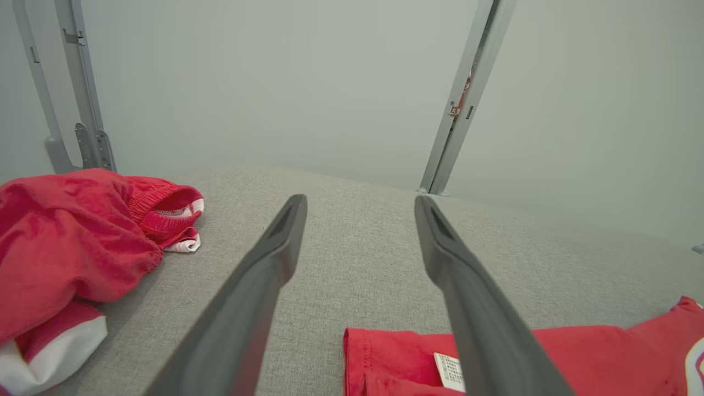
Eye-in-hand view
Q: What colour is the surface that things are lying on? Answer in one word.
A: Grey
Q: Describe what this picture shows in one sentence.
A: Two grey gripper fingers reach over a grey fabric-like surface with red clothing on the left and at the lower right, in front of pale panels with metal posts.
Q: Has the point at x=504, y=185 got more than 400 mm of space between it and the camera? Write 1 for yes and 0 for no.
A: 1
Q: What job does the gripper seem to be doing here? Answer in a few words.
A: handling clothes
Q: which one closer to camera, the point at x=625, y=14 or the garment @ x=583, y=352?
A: the garment @ x=583, y=352
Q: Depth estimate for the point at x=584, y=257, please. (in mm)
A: 389 mm
